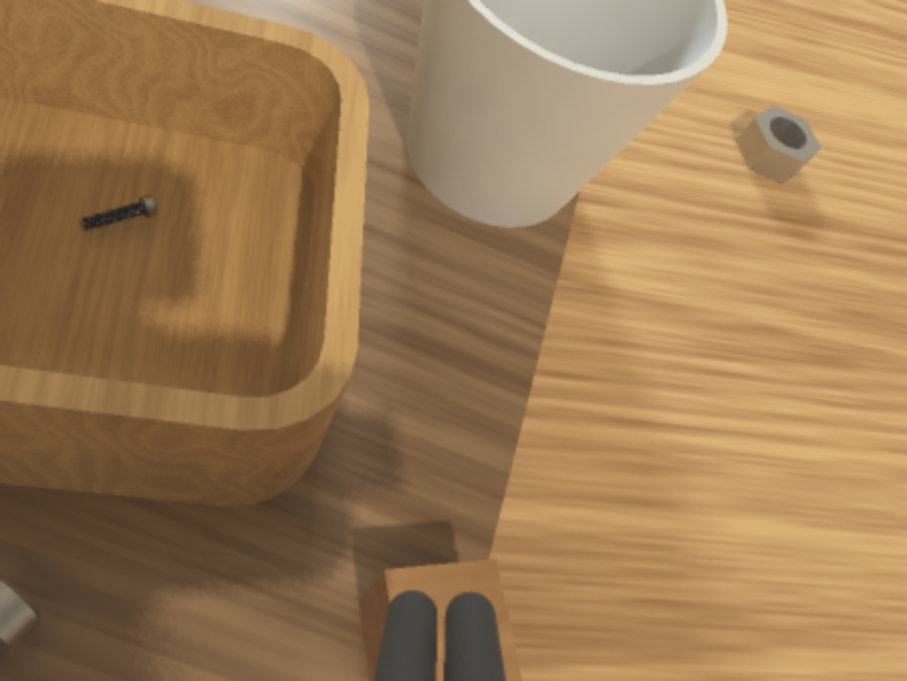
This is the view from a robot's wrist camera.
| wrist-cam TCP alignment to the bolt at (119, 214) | 9.1 cm to the left, 7.7 cm up |
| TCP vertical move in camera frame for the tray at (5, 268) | up |
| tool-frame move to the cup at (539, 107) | 2.5 cm to the right, 10.5 cm up, 12.2 cm forward |
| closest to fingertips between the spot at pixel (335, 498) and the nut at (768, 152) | the spot at pixel (335, 498) |
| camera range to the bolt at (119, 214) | 24.5 cm |
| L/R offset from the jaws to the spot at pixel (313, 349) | 3.2 cm to the left |
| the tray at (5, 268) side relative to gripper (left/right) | left |
